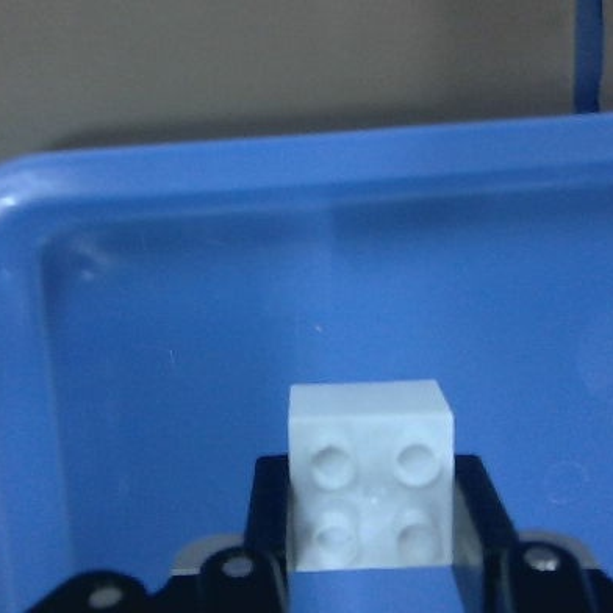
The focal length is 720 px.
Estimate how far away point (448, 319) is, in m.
0.218
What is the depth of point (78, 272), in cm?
20.5
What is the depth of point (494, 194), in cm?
21.4
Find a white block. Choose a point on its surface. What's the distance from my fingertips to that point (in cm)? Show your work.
Where the fingertips would meet: pixel (366, 499), depth ≈ 16.0 cm
White block: pixel (371, 444), depth ≈ 14.3 cm
Forward = object depth − fingertip depth = 14.3 − 16.0 = -1.7 cm
Right of the fingertips ≈ 0.0 cm
Down from the fingertips ≈ -1.7 cm
Total distance = √(forward² + right² + down²) = √((-1.7)² + 0.0² + (-1.7)²) = 2.4 cm
